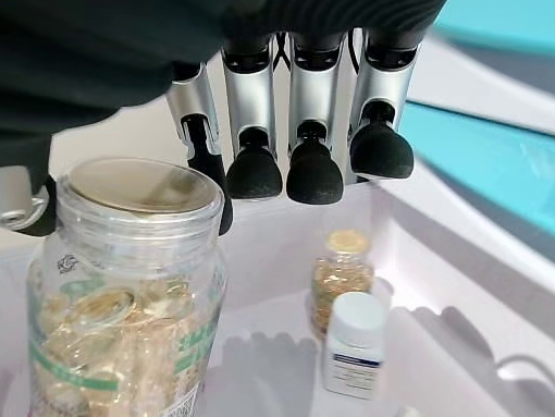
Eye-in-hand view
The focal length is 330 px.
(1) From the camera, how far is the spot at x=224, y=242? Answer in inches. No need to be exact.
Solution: approximately 11 in
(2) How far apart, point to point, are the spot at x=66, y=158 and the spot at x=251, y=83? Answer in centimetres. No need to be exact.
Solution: approximately 47 cm
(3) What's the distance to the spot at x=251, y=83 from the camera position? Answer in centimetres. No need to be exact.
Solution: approximately 9 cm
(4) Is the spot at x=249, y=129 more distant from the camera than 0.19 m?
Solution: no
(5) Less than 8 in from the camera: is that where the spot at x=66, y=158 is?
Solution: no
